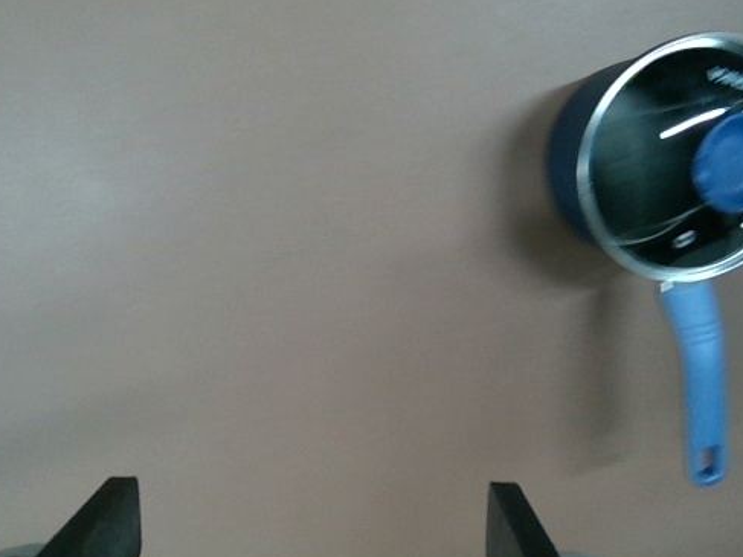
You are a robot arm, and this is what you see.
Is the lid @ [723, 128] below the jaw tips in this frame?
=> No.
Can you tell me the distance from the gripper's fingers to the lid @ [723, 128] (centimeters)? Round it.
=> Approximately 36cm.
